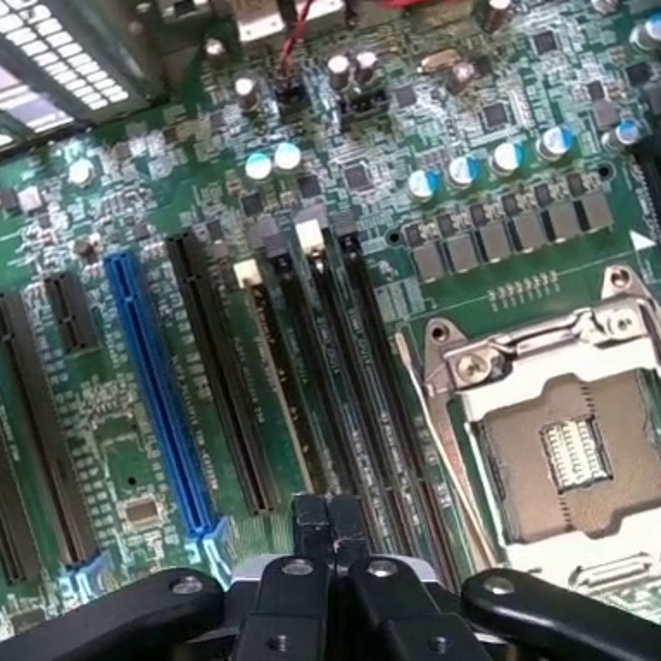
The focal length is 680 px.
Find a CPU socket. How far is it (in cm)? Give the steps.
Location: (575, 454)
Edge pixels: (543, 322), (619, 586)
Size in the image = sqrt((619 - 543)**2 + (586 - 322)**2) = 275 px
Real size ~ 8.3 cm
Distance from the camera = focal length * real size / size in the image = 680 * 8.3 / 275 = 20.5 cm
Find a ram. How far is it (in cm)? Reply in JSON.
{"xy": [282, 387], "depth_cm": 21.0}
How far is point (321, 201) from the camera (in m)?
0.212
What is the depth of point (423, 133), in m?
0.209
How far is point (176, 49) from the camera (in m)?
0.213
